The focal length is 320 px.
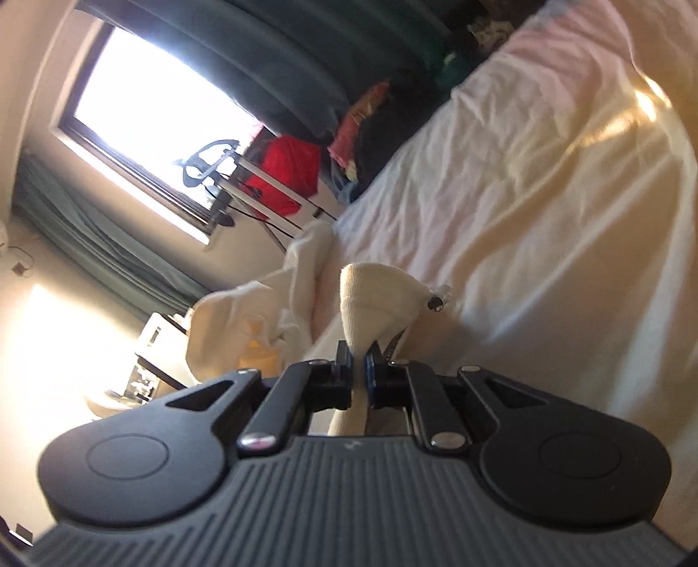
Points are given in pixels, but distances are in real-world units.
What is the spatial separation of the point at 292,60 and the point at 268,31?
188mm

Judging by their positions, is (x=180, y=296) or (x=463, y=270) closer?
(x=463, y=270)

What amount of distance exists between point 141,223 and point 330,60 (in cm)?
145.8

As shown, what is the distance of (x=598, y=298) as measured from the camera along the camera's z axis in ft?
0.534

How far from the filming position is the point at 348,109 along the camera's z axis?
4.125ft

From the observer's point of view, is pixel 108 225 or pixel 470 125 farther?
pixel 108 225

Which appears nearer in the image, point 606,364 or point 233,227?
point 606,364

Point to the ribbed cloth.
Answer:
(375, 300)

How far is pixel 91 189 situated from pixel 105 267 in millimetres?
526

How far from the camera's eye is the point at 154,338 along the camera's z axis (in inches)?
50.99

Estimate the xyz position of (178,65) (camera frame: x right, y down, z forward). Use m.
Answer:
(-0.933, -1.116, 1.239)

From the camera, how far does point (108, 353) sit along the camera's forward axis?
1531 mm

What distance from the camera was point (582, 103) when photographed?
250 mm

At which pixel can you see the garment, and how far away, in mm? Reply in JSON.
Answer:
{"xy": [262, 305], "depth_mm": 464}

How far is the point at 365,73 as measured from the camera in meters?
1.203

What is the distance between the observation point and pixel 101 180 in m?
1.504

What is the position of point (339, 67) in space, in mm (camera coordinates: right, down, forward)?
(-74, -909, 1186)

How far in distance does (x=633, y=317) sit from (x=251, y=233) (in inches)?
68.44

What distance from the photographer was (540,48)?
32.8cm
